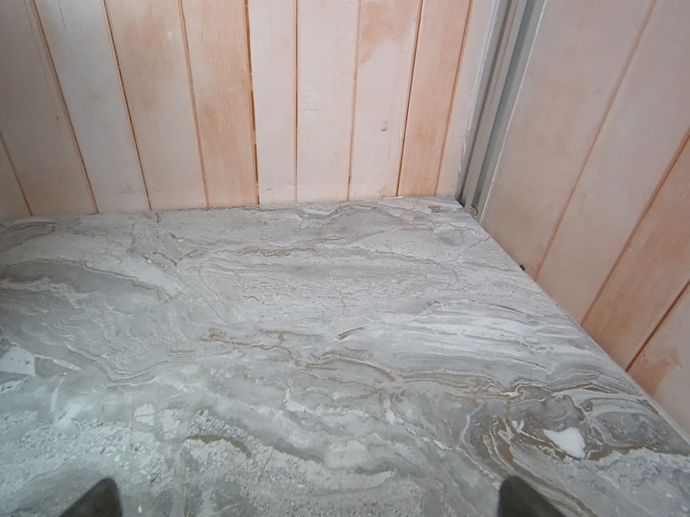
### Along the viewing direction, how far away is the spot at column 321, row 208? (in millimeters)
452 millimeters

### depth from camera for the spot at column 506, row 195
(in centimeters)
49.2 centimeters

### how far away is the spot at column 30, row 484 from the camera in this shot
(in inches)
7.0 inches

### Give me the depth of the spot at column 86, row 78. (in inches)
15.3 inches

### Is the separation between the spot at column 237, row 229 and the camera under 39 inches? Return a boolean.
true

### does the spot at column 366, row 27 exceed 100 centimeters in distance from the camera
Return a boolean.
false

